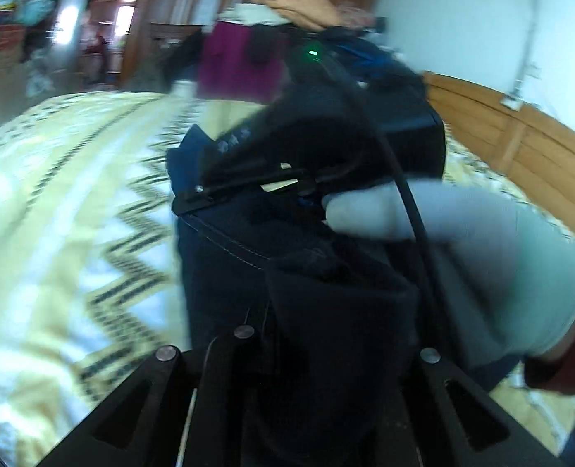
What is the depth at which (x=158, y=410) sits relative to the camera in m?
0.052

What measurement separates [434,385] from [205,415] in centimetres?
6.6

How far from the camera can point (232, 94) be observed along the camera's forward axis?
1241mm

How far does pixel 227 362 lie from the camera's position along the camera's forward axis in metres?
0.072

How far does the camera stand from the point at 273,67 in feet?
3.948

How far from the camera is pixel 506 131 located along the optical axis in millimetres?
719

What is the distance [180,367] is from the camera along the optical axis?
73mm

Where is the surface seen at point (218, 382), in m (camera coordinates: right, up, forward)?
(-0.021, -0.044, 0.064)

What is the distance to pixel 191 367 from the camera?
0.076 meters

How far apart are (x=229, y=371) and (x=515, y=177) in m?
1.164

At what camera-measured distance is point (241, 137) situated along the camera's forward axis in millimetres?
140

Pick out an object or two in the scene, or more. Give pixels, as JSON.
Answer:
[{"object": "patterned bedspread", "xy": [76, 208]}, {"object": "dark navy garment", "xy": [237, 241]}, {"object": "wooden headboard", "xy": [531, 146]}]

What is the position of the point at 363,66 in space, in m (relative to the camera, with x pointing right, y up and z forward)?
(0.434, 0.977, 1.218)

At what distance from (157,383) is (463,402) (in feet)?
0.308
